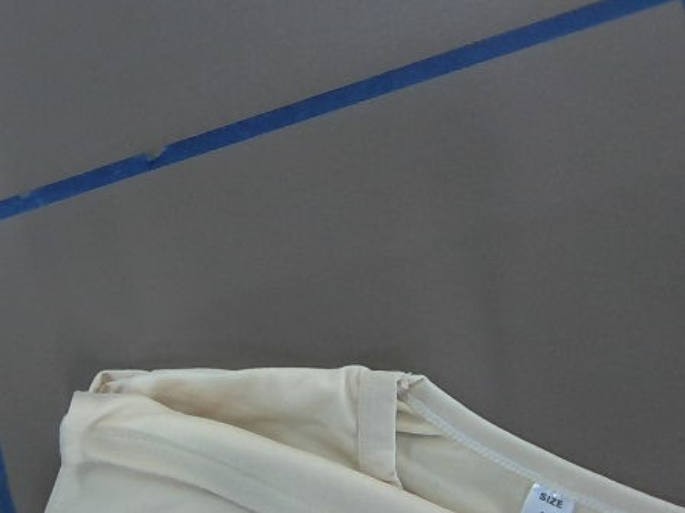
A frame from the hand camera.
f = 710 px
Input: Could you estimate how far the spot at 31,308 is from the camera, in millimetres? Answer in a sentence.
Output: Its depth is about 367 millimetres.
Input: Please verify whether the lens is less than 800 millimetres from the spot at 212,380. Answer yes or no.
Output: yes
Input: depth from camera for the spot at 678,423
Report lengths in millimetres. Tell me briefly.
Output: Around 328 millimetres.
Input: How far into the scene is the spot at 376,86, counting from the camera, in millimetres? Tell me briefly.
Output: Close to 346 millimetres.
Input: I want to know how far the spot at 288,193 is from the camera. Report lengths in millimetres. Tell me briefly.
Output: Somewhere near 350 millimetres.
